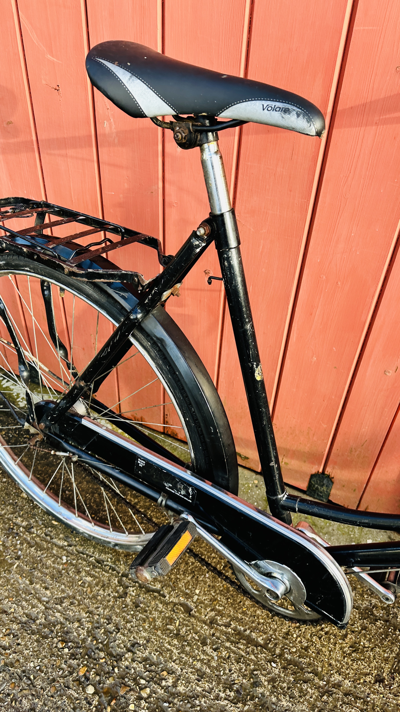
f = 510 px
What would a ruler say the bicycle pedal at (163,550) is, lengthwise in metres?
0.114
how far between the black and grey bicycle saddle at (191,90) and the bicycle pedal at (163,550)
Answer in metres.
0.580
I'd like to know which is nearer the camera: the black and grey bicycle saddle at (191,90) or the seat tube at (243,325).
black and grey bicycle saddle
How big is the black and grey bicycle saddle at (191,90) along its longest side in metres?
0.252
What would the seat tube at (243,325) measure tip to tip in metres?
0.494
